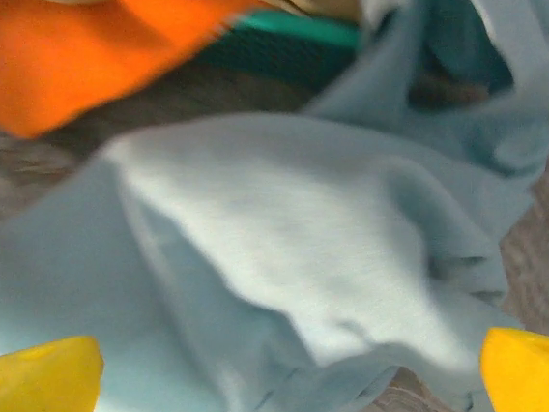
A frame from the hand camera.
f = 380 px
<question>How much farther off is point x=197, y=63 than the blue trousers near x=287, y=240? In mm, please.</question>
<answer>166 millimetres.</answer>
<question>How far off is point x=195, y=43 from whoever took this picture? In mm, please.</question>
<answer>229 millimetres.</answer>
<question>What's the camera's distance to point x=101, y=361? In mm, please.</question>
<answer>94 millimetres.</answer>
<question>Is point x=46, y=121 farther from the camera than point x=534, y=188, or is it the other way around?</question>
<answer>Point x=534, y=188.</answer>
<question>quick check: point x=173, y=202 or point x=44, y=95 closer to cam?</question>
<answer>Point x=173, y=202.</answer>
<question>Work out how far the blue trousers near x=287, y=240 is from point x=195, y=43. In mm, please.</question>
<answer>137 millimetres.</answer>
